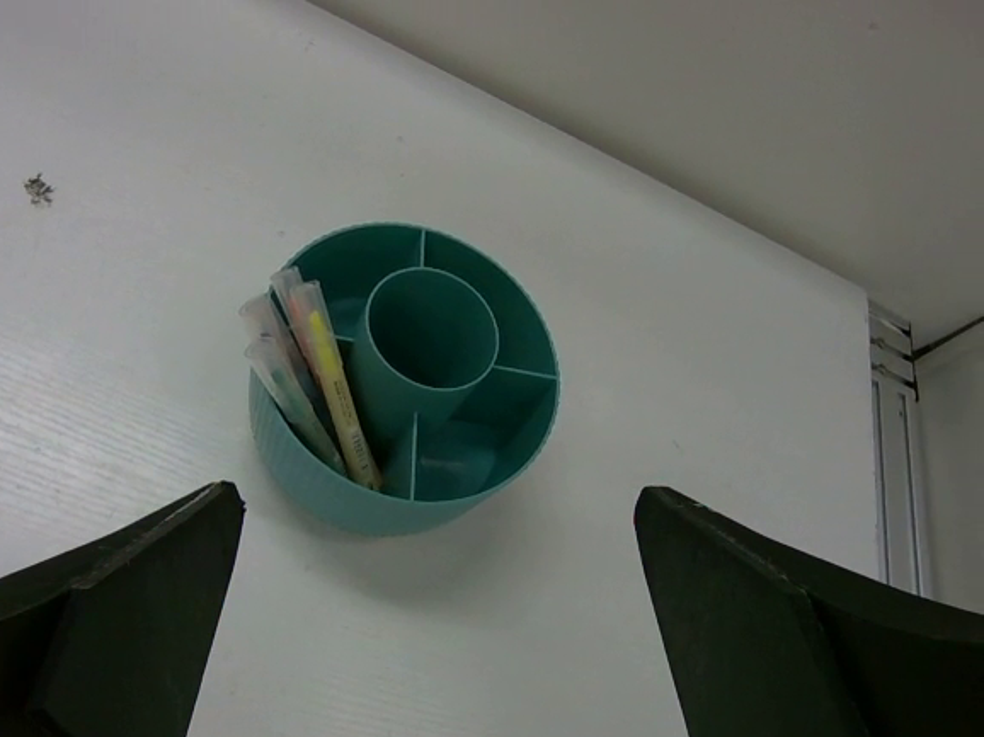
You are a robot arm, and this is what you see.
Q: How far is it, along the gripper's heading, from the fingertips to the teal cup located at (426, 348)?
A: Roughly 168mm.
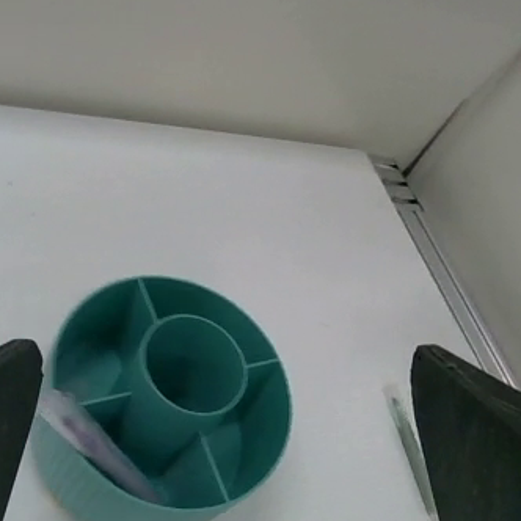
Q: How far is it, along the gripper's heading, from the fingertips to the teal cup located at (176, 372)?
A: Roughly 118mm.
